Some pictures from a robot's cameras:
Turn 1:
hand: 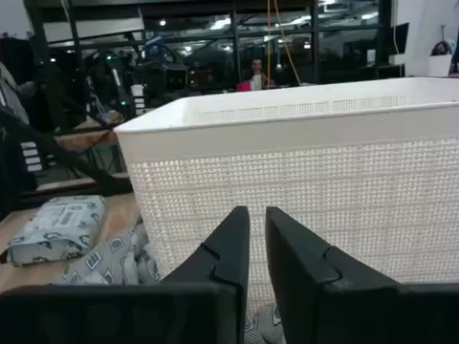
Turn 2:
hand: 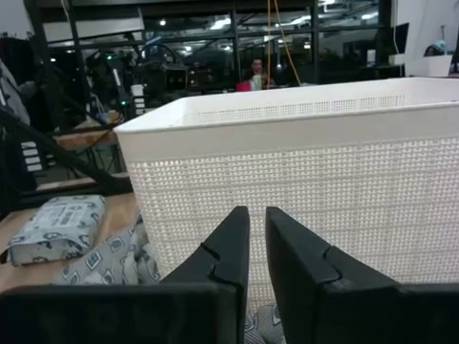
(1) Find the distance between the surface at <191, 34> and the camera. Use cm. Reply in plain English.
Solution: Roughly 410.3 cm.
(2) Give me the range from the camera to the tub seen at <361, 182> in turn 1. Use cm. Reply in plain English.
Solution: The camera is 23.5 cm from the tub seen at <361, 182> in turn 1.
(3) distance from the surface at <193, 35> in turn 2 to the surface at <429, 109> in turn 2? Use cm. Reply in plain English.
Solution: My estimate is 432.1 cm.
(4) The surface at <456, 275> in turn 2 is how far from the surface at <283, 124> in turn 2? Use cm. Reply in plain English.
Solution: Just about 20.8 cm.
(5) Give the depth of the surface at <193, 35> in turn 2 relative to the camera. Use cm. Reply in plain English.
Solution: Around 410.9 cm.
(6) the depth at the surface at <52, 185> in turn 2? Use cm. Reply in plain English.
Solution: The depth is 78.2 cm.
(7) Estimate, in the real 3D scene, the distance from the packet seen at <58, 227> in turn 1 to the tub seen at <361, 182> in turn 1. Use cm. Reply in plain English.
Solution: Approximately 46.2 cm.
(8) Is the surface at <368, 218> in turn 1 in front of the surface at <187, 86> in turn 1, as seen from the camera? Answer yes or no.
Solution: Yes
